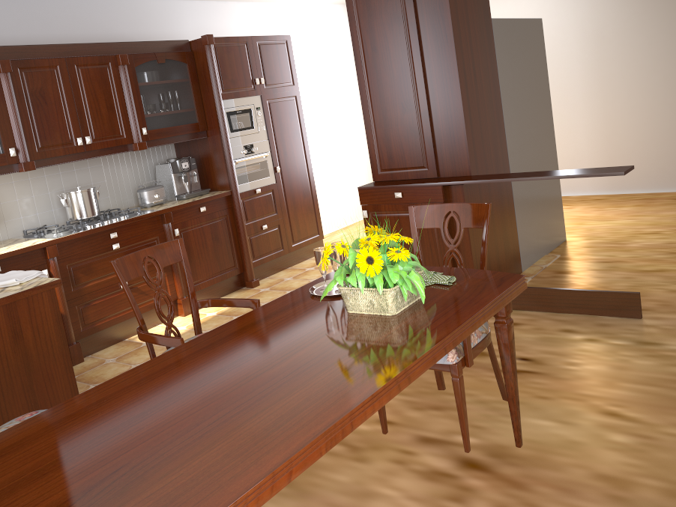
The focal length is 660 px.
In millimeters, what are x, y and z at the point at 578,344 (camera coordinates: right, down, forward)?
(1207, 455, 3361)

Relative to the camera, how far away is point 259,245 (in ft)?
18.3

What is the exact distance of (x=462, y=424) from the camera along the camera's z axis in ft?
7.14

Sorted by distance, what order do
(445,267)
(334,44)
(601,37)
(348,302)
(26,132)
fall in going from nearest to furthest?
(348,302)
(445,267)
(26,132)
(601,37)
(334,44)

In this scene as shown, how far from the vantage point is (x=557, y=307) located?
12.5ft

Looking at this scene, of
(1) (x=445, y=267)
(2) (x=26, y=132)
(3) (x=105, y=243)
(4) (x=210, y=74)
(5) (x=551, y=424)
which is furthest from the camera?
(4) (x=210, y=74)

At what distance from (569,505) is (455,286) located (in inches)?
31.8

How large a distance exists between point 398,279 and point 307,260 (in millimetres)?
4237

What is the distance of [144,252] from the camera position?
2530 mm

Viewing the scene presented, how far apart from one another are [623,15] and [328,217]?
3587mm

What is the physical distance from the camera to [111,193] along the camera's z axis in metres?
5.12

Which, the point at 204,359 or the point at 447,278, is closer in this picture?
the point at 204,359

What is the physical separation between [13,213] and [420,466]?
11.1ft

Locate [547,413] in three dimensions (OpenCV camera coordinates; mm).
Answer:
(856, 652, 2763)

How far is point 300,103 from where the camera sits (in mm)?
5941

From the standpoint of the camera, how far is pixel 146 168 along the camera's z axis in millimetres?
5360

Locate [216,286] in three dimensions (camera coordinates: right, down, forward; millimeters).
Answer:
(-957, 256, 5247)

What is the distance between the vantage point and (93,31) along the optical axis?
495 cm

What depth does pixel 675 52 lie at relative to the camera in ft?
20.0

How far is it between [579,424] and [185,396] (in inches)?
67.5

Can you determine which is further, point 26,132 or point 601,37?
point 601,37

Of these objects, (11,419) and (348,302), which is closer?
(348,302)

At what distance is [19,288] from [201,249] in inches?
90.6
